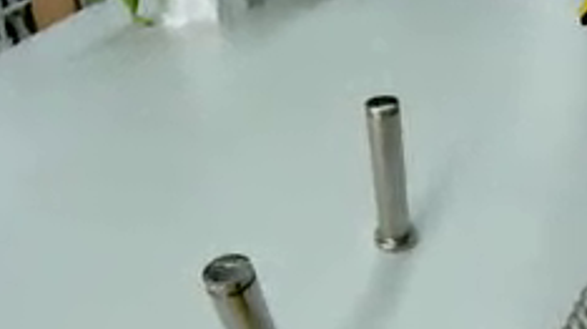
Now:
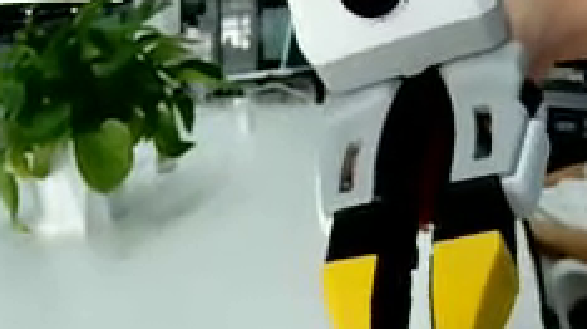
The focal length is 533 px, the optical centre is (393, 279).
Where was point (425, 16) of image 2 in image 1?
moved
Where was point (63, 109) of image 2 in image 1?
out of view
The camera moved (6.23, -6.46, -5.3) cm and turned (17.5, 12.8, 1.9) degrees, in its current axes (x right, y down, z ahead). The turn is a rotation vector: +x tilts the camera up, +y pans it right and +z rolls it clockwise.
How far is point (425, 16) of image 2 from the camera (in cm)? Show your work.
In image 1: it moved, so can't triangulate
Depth ≈ 17.3 cm
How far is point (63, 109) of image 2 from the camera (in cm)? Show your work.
In image 1: out of view, so can't triangulate
Depth ≈ 49.2 cm
